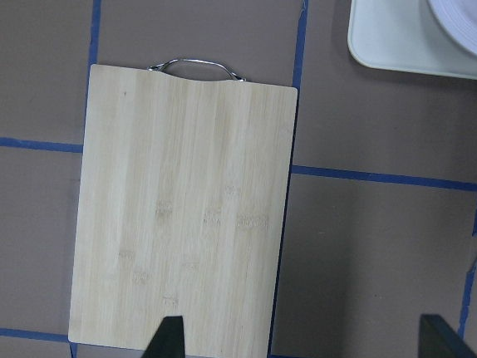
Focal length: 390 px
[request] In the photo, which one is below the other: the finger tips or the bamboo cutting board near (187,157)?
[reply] The finger tips.
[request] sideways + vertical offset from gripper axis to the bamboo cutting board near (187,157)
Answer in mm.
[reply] Left 110 millimeters; up 59 millimeters.
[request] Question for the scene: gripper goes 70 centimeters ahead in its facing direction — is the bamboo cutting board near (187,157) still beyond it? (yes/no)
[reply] No.
